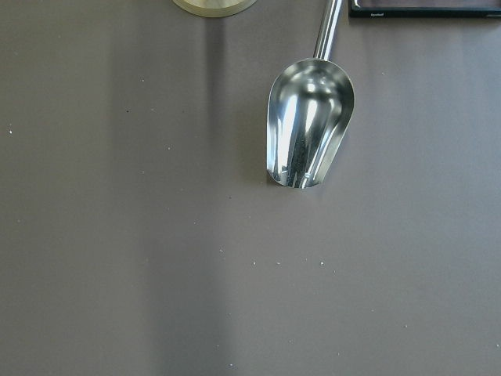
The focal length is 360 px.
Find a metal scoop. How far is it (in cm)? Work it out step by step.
Location: (311, 97)
Endpoints: (271, 91), (354, 95)
Apparent span = sqrt((354 - 271)^2 + (95 - 91)^2) = 83 px
Actual span: about 9.3 cm
Distance from the camera = focal length * actual span / apparent span = 360 * 9.3 / 83 = 40.3 cm
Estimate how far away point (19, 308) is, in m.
0.436
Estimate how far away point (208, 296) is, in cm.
43.2
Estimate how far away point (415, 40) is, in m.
0.450
